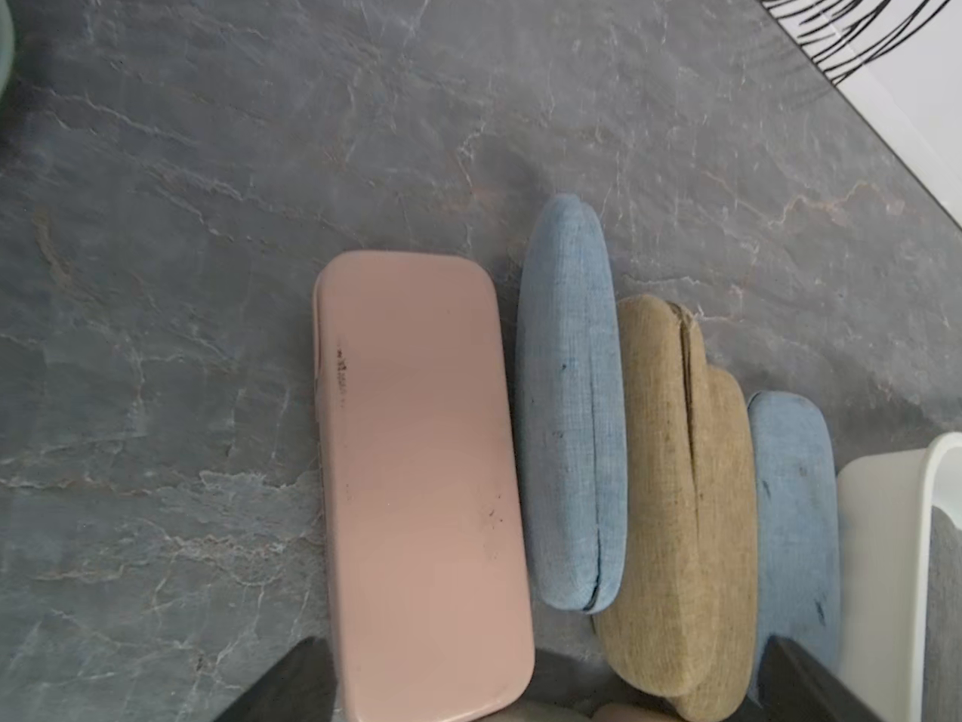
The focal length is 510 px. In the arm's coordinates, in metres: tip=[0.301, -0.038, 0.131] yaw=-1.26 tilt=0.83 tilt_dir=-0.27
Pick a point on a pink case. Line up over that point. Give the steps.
Pink case: at (420, 490)
Spot straight below the gripper: (407, 574)
Error right in the picture ≈ 0.003 m
Error up in the picture ≈ 0.027 m
Picture right, in the arm's axes = (cos(yaw), sin(yaw)) = (cos(-1.26), sin(-1.26)) = (0.306, -0.952)
Picture up, in the arm's axes = (-sin(yaw), cos(yaw)) = (0.952, 0.306)
Move = error right × picture right + error up × picture up = 0.003 × (0.306, -0.952) + 0.027 × (0.952, 0.306) = (0.027, 0.005) m
Target = tip + move = (0.301, -0.038) + (0.027, 0.005) = (0.328, -0.033) m
Distance to move = √(0.027² + 0.005²) = 0.027 m
Lined up to begin with (within 0.02 m)? 0.027 ≥ 0.02, so no
